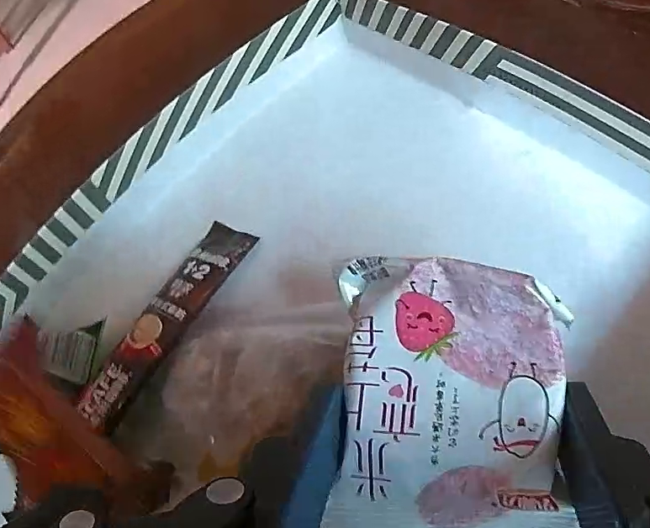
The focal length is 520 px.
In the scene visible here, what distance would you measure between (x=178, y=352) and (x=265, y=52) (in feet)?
0.45

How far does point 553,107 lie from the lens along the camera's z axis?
17.0 cm

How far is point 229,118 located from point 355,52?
0.07 m

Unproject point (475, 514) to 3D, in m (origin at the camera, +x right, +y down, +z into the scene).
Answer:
(0.029, 0.053, 0.097)

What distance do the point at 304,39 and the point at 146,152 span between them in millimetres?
91

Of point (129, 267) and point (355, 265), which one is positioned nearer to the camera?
point (355, 265)

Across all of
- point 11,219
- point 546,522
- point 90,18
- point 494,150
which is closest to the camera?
point 546,522

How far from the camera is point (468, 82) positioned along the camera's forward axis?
0.20 m

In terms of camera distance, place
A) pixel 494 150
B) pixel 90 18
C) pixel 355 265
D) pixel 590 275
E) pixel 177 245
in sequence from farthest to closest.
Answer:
pixel 90 18
pixel 177 245
pixel 494 150
pixel 590 275
pixel 355 265

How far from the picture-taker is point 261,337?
144 millimetres

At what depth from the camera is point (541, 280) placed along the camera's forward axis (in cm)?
16.1

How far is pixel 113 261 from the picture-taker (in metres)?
0.22

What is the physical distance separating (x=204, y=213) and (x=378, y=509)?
15.2 centimetres

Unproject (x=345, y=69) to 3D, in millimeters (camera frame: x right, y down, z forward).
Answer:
(7, -93, 238)

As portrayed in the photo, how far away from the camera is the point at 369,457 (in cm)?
10.7

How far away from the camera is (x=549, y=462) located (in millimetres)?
94

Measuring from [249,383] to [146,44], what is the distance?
0.28m

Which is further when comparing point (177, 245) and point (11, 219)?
point (11, 219)

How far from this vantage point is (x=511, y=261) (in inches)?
6.60

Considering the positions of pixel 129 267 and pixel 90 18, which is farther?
pixel 90 18

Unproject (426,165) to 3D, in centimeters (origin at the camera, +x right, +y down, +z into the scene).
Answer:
(3.9, -3.9, 19.7)

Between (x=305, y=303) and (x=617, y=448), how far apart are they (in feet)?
0.40

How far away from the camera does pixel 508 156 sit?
0.19m
